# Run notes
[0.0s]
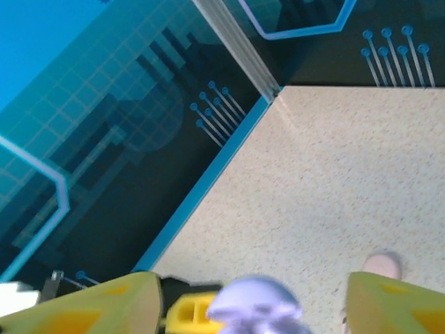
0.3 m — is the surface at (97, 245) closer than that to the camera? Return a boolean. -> False
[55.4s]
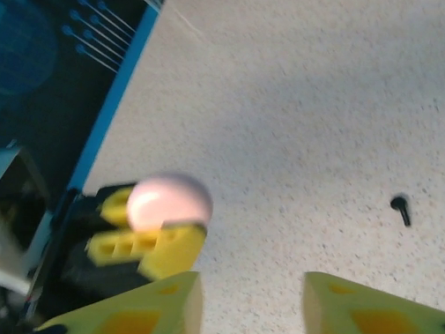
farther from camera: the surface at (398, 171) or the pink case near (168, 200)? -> The surface at (398, 171).
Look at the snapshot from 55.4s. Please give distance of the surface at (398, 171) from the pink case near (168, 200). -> Approximately 0.284 m.
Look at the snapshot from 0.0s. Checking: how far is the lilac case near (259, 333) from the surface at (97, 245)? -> Approximately 0.677 m.
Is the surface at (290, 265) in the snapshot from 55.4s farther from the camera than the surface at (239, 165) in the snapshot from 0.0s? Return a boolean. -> False
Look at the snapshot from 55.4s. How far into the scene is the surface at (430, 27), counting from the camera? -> Approximately 0.399 m.
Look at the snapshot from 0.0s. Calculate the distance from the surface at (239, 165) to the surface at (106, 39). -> Approximately 0.383 m.
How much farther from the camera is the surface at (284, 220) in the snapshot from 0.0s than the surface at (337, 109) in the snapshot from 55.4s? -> 0.186 m.
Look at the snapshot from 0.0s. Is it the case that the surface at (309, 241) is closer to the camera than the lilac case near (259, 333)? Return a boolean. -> False
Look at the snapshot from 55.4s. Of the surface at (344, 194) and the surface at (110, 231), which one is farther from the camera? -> The surface at (344, 194).
